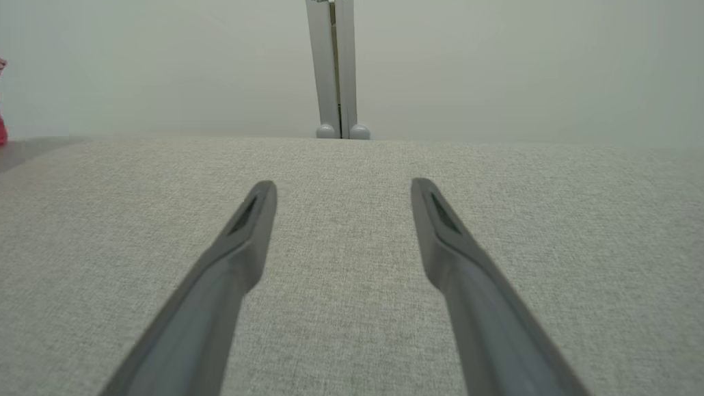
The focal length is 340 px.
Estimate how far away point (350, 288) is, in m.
0.194
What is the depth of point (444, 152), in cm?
32.2
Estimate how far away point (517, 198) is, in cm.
25.4
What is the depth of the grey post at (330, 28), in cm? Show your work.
True span ~ 7.8 cm
Endpoints: (309, 30), (354, 26)
Span in pixels = sqrt((354 - 309)**2 + (30 - 26)**2) = 45 px
Distance from the camera = focal length * true span / span in pixels = 340 * 7.8 / 45 = 58.9 cm
